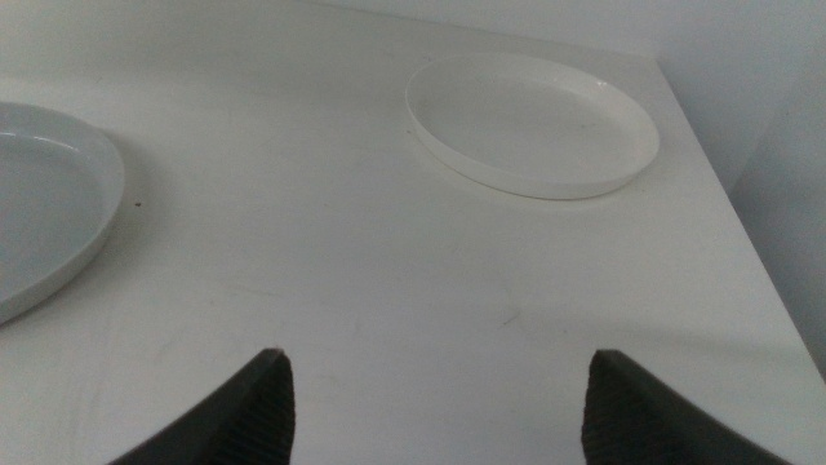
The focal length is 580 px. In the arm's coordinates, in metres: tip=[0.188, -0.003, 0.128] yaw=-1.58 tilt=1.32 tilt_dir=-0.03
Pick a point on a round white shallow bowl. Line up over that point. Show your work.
Round white shallow bowl: pixel (523, 122)
Going straight down, the gripper lands: below the image
Error right in the image ≈ 0.086 m
Error up in the image ≈ 0.338 m
Image right, in the arm's axes = (cos(yaw), sin(yaw)) = (cos(-1.58), sin(-1.58)) = (-0.009, -1.000)
Image up, in the arm's axes = (-sin(yaw), cos(yaw)) = (1.000, -0.009)
Move = error right × image right + error up × image up = 0.086 × (-0.009, -1.000) + 0.338 × (1.000, -0.009) = (0.337, -0.089) m
Goal = tip + move = (0.188, -0.003) + (0.337, -0.089) = (0.525, -0.092) m
Distance to move = √(0.337² + (-0.089)²) = 0.349 m
Already lined up (within 0.02 m)? 0.349 ≥ 0.02, so no
